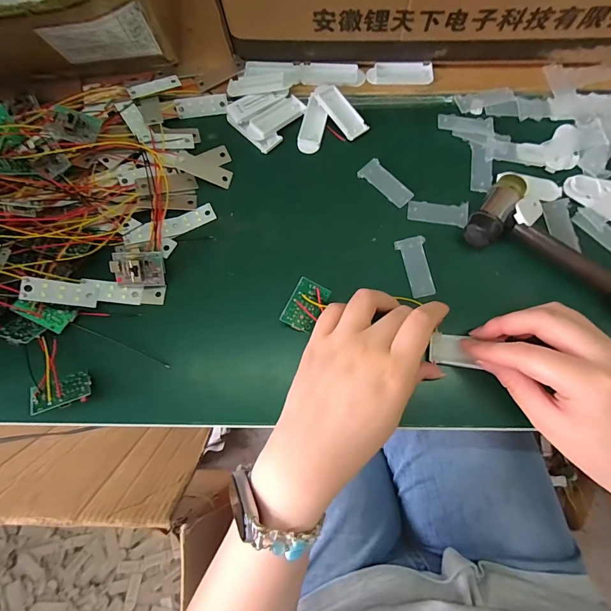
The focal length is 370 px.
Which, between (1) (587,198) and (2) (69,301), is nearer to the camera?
(2) (69,301)

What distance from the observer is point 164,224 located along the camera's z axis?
293mm

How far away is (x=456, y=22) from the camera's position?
291 millimetres

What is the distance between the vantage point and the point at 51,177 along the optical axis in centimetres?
27.6

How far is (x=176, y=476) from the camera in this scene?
518 mm

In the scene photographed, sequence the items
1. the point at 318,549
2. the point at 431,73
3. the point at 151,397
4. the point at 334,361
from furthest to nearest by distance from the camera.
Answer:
the point at 318,549 > the point at 431,73 > the point at 151,397 > the point at 334,361

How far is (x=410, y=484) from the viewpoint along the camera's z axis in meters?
0.385

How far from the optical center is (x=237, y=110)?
31.8 cm

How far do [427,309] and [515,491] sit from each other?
253 mm

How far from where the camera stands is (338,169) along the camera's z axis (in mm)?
314

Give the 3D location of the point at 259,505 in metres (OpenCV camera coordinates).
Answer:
(-0.028, 0.121, 0.222)

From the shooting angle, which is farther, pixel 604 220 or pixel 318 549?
pixel 318 549

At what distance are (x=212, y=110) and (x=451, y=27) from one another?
0.209 metres

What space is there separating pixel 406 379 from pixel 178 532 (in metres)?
0.382

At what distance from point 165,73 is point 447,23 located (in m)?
0.245

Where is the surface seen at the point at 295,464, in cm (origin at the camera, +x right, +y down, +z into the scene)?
(-0.6, 9.4, 21.7)

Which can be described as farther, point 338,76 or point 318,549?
point 318,549

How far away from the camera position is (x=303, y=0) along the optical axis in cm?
27.9

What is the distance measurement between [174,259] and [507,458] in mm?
358

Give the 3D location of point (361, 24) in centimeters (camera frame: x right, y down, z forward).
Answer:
(4.5, -22.7, 29.7)

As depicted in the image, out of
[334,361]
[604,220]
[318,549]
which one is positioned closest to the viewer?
[334,361]

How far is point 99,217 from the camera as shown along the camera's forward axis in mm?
291

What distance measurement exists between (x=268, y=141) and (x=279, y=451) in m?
0.250
